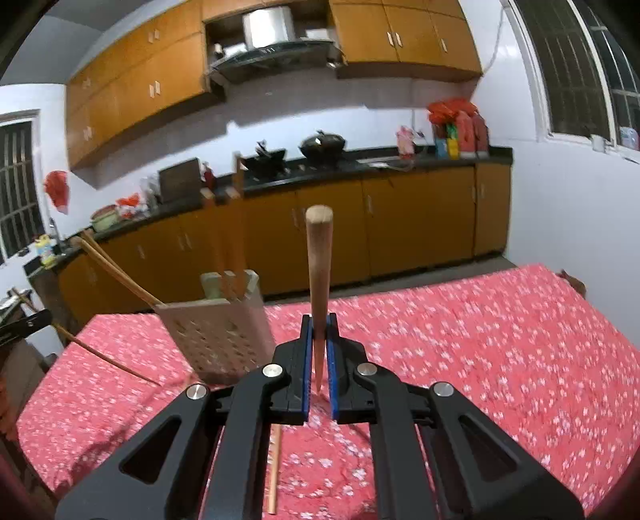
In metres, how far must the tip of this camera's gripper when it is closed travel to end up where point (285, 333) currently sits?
0.280

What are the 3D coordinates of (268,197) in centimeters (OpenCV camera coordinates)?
(-29.1, -35.2, 135.0)

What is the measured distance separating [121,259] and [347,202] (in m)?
1.701

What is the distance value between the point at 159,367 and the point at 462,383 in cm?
46.4

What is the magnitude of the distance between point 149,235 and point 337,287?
134.7 centimetres

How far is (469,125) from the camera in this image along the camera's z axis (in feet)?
4.434

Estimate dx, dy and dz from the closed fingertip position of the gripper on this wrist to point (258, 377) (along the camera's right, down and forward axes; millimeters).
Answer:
(-21, 2, -56)

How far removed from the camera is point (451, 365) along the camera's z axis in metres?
0.271

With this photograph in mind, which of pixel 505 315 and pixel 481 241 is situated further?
pixel 481 241

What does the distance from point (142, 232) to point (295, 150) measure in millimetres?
1277

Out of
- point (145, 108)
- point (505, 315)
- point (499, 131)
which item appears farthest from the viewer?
point (499, 131)

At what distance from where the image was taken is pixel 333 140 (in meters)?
1.420

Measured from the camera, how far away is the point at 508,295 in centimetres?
36.5

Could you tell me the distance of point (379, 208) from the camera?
140.6cm

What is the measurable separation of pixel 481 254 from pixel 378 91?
1.499 m

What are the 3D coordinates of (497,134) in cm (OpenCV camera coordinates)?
(135.3, -95.2, 132.9)

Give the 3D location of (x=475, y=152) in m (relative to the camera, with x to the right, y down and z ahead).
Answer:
(1.156, -0.799, 1.439)

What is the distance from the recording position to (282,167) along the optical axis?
1.559m

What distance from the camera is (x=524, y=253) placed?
4.435ft

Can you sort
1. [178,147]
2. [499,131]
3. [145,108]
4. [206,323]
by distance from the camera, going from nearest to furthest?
[206,323] → [145,108] → [499,131] → [178,147]

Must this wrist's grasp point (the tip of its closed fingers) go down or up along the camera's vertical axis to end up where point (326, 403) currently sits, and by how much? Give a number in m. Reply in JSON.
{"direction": "down", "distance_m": 0.135}

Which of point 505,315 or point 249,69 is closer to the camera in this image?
point 505,315

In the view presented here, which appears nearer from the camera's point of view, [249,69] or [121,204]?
[249,69]

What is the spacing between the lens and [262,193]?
134.0cm

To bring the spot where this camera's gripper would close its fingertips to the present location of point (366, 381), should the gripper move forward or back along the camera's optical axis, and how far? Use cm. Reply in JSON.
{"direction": "back", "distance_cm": 5.7}

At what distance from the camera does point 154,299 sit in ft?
0.789

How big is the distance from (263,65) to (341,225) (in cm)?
123.9
